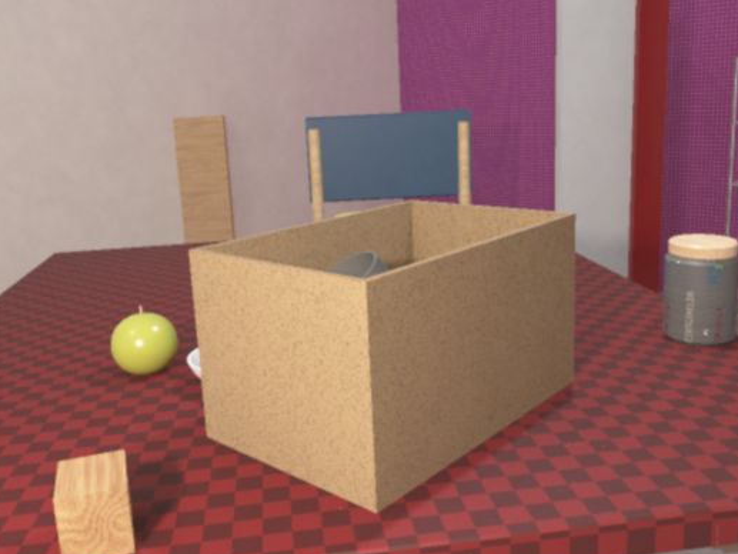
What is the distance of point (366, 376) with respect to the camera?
51.5cm

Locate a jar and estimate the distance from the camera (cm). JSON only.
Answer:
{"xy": [701, 290], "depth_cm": 81.1}

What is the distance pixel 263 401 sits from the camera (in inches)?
23.65

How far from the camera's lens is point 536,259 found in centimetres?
66.5

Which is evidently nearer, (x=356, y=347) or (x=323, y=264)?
(x=356, y=347)

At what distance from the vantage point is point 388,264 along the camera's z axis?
81.8cm

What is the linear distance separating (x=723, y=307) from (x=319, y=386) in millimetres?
497

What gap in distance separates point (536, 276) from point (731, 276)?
0.278m

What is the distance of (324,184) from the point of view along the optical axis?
6.264ft

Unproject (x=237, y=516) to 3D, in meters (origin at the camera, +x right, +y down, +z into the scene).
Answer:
(-0.094, 0.172, 0.542)

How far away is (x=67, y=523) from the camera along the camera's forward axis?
19.05 inches

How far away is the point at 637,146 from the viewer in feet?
6.940

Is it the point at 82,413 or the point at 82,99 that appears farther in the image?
the point at 82,99

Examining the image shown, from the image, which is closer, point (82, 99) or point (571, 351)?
point (571, 351)

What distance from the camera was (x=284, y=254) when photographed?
70.0cm

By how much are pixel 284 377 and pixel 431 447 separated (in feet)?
0.410

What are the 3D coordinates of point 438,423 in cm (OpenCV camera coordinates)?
(5.4, 11.3, 58.2)

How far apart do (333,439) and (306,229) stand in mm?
235
